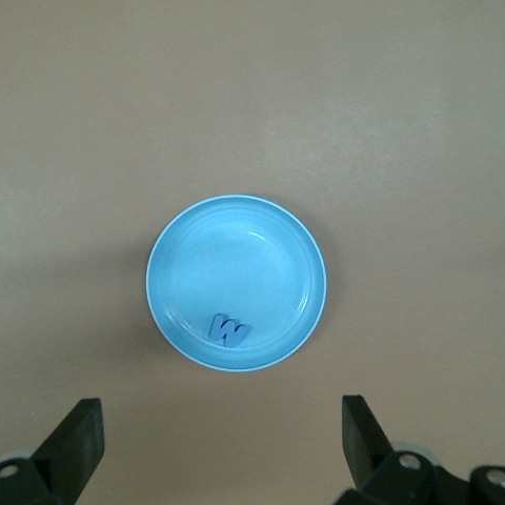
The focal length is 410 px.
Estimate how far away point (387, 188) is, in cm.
45.3
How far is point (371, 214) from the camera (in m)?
0.457
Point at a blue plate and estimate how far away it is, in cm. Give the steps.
Location: (235, 278)
Edges: (146, 283), (325, 283)
Size in pixels = 325 - 146 = 179 px
Physical size ≈ 19.8 cm
Distance = focal length × physical size / size in pixels = 410 × 19.8 / 179 = 45.4 cm
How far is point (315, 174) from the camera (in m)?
0.453
